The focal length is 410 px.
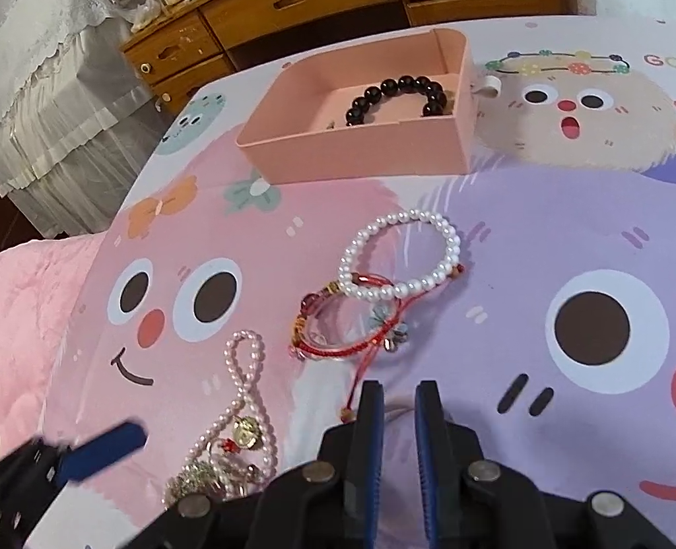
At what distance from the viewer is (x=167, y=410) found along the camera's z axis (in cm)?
25.7

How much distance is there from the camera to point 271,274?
0.278 meters

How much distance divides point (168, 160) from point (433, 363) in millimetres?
411

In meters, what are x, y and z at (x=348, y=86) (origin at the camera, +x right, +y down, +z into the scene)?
(0.006, -0.183, 0.364)

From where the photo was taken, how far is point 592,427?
0.148 meters

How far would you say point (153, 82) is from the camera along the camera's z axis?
1084mm

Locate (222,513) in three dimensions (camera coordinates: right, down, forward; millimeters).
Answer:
(-26, 50, 72)

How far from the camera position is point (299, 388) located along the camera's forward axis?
0.733 feet

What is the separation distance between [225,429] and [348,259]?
129 mm

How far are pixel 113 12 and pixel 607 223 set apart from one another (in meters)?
1.454

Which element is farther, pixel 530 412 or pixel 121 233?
pixel 121 233

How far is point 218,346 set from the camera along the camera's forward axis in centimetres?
26.5

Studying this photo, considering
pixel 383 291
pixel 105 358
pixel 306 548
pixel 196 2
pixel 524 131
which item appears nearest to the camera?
pixel 306 548

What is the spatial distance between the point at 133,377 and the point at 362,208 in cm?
22.4

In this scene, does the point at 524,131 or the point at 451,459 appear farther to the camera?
the point at 524,131

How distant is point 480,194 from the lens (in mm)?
241

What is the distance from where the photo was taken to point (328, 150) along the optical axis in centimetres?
27.4

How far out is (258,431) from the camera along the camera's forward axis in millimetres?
219

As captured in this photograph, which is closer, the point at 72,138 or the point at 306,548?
the point at 306,548

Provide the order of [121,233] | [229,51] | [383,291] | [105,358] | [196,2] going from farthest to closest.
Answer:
[229,51] > [196,2] > [121,233] > [105,358] > [383,291]

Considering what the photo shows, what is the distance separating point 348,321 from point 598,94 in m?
0.259

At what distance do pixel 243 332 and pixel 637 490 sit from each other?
0.245 metres

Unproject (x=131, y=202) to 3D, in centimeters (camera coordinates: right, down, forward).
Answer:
(-25.4, -8.8, 44.3)
